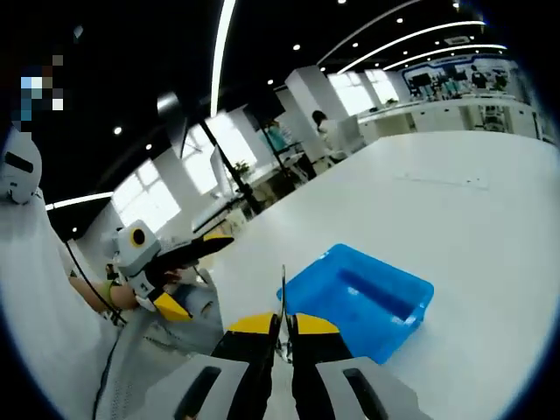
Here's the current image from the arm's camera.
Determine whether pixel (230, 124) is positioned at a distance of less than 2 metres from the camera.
No

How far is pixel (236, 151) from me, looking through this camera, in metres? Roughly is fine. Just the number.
4.0

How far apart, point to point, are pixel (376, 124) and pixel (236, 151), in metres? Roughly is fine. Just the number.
3.0

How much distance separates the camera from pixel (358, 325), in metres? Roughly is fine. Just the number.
0.2

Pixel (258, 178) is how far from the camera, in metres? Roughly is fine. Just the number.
2.1

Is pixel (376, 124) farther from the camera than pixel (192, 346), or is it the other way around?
pixel (376, 124)

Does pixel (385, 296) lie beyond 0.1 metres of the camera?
Yes

